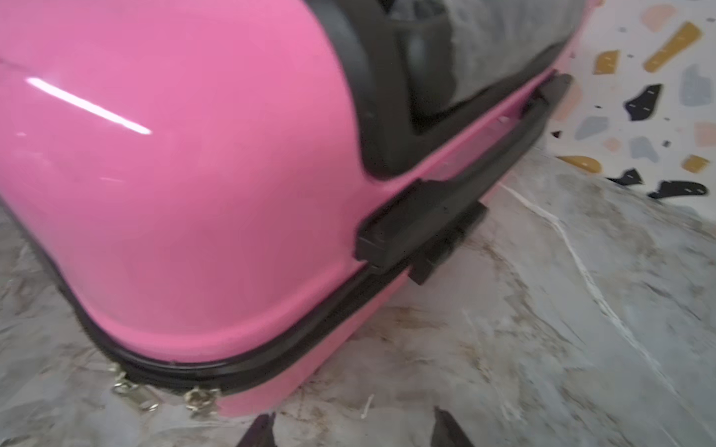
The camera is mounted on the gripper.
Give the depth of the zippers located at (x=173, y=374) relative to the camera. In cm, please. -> 13.2 centimetres
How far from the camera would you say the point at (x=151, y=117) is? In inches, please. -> 3.3 inches
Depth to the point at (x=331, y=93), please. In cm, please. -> 10.2 centimetres
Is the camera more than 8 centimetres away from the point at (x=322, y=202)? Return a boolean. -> True
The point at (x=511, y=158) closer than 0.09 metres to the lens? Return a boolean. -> False
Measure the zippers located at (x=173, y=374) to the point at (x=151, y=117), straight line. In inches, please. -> 3.9 inches
